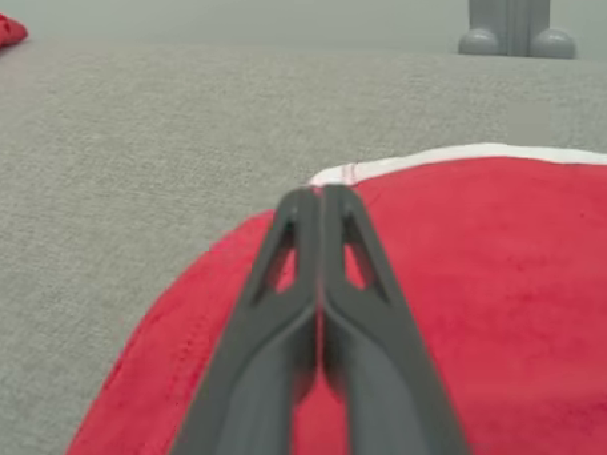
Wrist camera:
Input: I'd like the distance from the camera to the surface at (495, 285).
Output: 15.3 cm.
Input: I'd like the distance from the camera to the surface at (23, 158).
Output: 33.0 cm.
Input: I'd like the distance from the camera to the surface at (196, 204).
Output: 27.5 cm.
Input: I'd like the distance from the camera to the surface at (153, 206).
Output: 27.9 cm.
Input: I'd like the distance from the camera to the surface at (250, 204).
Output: 26.9 cm.
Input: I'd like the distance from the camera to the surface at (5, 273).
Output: 26.4 cm.
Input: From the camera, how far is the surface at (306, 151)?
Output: 29.3 cm.
